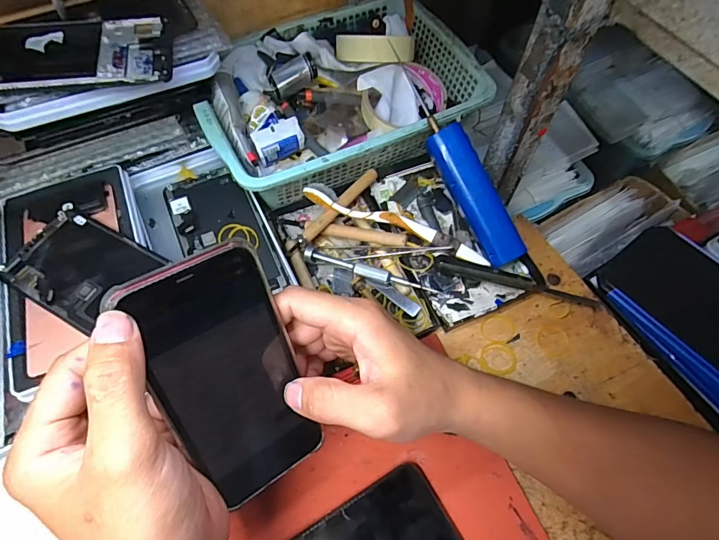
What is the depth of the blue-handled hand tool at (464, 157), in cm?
38.7
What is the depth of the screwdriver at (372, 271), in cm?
38.7
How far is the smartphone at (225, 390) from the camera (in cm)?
24.1
